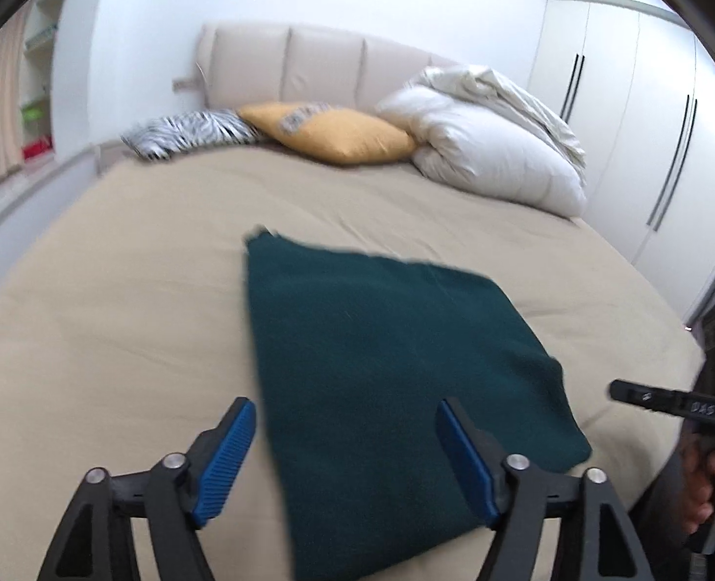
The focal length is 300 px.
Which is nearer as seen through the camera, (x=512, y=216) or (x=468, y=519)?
(x=468, y=519)

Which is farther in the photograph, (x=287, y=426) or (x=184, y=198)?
(x=184, y=198)

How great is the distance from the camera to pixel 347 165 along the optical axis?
0.66 meters

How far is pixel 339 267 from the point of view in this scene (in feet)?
0.92

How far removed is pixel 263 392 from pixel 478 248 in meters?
0.38

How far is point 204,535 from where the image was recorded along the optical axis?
0.323 feet

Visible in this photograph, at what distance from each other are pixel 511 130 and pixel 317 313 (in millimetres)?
738

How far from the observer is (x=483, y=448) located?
2.89 inches

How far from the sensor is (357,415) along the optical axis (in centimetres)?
16.5

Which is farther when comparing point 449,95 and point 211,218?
point 449,95

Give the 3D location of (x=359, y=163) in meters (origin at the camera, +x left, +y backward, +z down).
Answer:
(-0.008, -0.663, -0.303)

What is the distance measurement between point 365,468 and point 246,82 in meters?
1.88

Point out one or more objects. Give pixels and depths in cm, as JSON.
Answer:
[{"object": "beige bed", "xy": [98, 300], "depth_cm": 20.1}, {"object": "dark green knitted garment", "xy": [383, 353], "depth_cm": 20.2}, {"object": "bundled white duvet", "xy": [491, 143], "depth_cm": 61.3}, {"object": "zebra-print pillow", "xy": [187, 133], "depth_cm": 56.7}, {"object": "yellow cushion", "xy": [329, 133], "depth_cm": 60.4}]

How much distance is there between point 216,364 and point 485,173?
705mm

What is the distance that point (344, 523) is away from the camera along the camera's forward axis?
11.7cm

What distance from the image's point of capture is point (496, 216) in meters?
0.60

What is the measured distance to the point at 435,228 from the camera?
45.4 centimetres

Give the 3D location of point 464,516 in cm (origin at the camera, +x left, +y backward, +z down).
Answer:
(-6.3, -12.3, 12.4)
